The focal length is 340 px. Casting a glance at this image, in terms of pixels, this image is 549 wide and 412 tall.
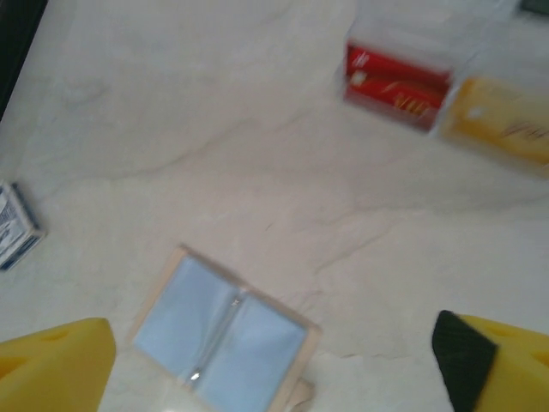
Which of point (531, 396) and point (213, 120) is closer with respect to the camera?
point (531, 396)

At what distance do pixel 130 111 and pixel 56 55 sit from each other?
17.2 cm

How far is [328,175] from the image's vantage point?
31.5 cm

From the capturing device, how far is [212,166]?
1.147 ft

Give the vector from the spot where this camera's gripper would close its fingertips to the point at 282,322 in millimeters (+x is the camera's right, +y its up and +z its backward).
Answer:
(9, -63, -194)

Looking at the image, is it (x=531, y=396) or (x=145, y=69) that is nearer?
(x=531, y=396)

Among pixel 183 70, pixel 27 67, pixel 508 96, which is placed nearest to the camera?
pixel 508 96

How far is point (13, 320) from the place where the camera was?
36.4 cm

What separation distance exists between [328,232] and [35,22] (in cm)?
51.8

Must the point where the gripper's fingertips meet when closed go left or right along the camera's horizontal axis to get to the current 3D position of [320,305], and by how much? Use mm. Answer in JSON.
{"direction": "right", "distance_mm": 41}

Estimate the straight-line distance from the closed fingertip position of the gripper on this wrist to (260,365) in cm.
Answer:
21.0

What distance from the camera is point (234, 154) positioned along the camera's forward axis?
347 mm

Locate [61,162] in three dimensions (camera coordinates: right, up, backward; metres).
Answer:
(-0.254, 0.054, -0.406)

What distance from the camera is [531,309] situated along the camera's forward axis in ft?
0.812

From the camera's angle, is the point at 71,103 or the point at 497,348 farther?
the point at 71,103

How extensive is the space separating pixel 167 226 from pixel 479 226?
28.4 centimetres

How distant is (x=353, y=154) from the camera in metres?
0.314

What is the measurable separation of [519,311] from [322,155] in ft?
0.653

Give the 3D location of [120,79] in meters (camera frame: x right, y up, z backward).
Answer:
(-0.187, 0.159, -0.417)

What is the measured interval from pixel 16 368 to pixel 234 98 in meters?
0.335

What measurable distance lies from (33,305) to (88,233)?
96 mm

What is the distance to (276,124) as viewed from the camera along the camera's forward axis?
0.343 metres

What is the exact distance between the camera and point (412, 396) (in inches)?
9.94

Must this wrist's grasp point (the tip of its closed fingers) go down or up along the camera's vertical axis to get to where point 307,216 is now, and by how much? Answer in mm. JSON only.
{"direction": "up", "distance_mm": 26}

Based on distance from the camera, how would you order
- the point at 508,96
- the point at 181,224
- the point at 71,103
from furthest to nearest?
1. the point at 71,103
2. the point at 181,224
3. the point at 508,96

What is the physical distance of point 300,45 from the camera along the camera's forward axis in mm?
361

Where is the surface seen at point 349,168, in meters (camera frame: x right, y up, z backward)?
(0.073, 0.036, -0.311)
